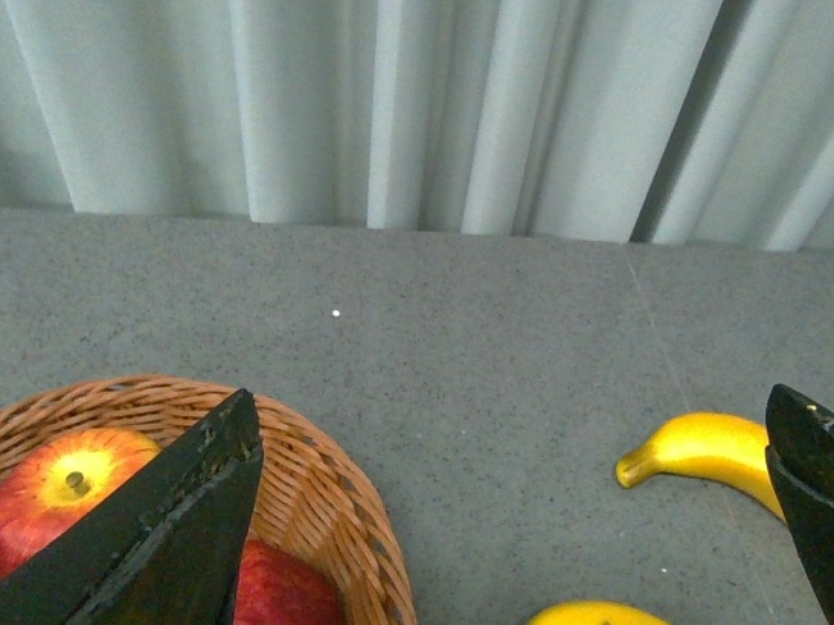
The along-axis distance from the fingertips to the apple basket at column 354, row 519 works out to 9.5 centimetres.
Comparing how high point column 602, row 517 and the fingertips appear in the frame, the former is lower.
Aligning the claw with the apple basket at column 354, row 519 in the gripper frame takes 4.8 centimetres to the left and 15.5 centimetres down.
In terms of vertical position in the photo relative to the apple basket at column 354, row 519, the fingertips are further up.
